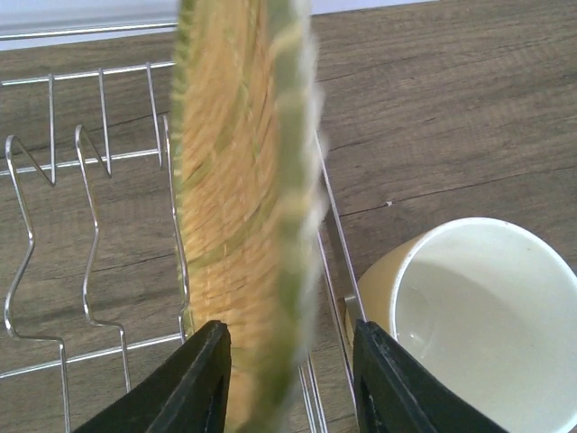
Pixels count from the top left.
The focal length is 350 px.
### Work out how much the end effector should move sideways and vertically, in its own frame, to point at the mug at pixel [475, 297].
Right: 9.7 centimetres, then down: 4.5 centimetres.

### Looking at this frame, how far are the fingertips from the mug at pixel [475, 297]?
13.2 centimetres.

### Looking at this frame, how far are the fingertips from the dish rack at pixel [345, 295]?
13.3 centimetres.

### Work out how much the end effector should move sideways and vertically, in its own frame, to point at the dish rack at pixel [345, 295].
Right: 3.4 centimetres, then down: 6.8 centimetres.

